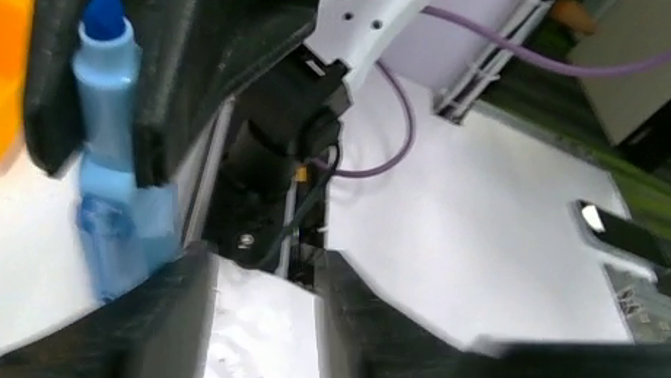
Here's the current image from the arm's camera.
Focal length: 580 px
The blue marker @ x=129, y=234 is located 5 cm from the end effector's fingertips.
